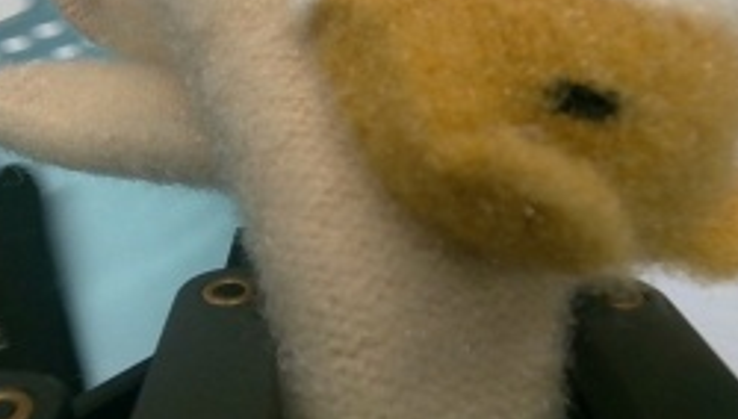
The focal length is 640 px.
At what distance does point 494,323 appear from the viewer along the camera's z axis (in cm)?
6.7

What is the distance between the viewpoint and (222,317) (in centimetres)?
7.6

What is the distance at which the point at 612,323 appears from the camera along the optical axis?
0.252 feet

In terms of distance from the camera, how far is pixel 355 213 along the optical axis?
67 mm

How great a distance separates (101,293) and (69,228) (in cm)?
3.4

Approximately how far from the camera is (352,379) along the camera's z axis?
6.5 cm

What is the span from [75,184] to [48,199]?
12 millimetres

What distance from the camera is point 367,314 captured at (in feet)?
0.215

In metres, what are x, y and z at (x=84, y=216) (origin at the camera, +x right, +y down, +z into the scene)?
(-0.121, 0.003, 0.267)

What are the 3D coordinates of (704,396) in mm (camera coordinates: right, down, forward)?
(33, 18, 64)

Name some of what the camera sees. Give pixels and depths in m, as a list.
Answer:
- plush toy [414,346]: 0.065 m

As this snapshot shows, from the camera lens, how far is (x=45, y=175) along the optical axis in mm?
274

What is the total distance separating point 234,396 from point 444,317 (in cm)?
2.3

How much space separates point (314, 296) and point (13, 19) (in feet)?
0.830

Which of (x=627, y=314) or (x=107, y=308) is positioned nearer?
(x=627, y=314)

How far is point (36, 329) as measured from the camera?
0.750 feet
